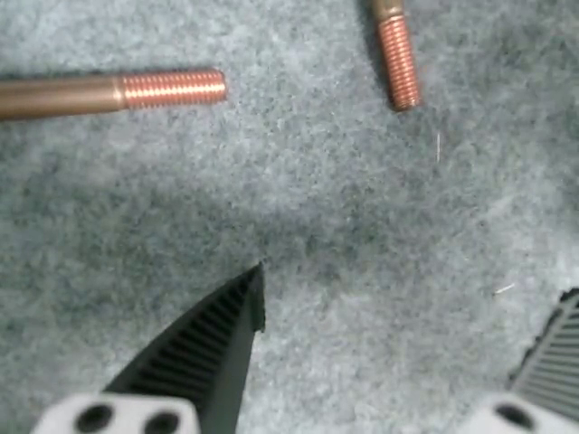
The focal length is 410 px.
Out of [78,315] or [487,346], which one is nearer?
[78,315]

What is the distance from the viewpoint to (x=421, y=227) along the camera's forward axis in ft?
0.44

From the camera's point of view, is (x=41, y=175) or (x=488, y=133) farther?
(x=488, y=133)

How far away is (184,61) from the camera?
119 millimetres

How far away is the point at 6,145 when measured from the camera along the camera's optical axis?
11.0 cm

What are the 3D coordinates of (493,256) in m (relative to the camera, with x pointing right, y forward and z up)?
(0.069, 0.139, -0.013)

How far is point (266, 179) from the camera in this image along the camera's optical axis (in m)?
0.12

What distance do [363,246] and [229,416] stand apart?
0.209 feet

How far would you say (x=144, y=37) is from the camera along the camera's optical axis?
117 mm

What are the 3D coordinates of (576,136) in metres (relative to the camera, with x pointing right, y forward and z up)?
(0.102, 0.146, 0.029)

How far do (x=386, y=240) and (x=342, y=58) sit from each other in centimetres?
6.0

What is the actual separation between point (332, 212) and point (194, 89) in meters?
0.05

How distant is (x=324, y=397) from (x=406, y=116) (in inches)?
3.68

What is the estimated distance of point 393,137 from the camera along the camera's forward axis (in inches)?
5.20

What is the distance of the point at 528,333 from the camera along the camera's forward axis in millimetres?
143

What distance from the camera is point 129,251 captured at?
0.385 feet

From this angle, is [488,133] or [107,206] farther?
[488,133]

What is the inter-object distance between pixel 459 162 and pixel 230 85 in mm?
78

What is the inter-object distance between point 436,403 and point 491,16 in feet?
0.43

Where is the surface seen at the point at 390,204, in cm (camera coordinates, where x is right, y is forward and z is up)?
(3.2, 13.2, 0.4)

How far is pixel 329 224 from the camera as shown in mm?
128
